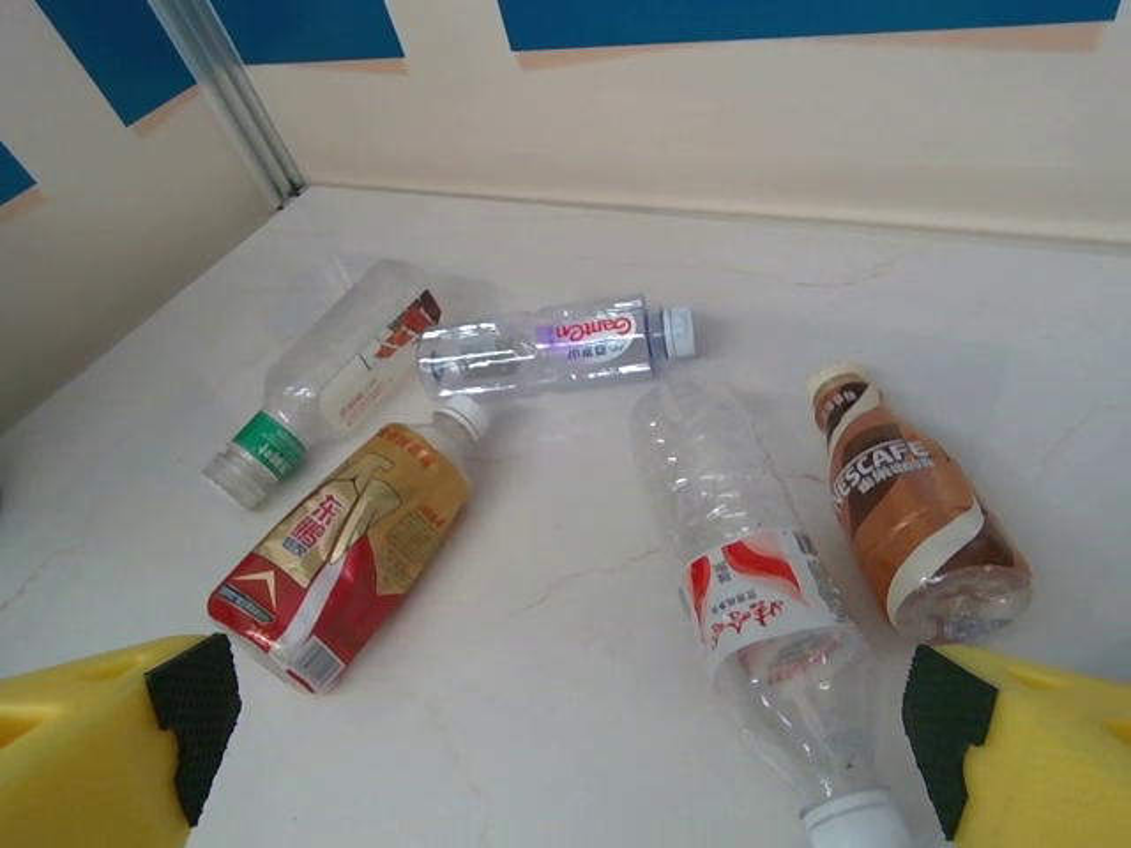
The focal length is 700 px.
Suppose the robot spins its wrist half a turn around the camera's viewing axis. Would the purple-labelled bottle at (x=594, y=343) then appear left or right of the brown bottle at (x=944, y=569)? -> right
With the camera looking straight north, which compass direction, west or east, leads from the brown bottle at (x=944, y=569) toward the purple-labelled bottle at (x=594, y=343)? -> west
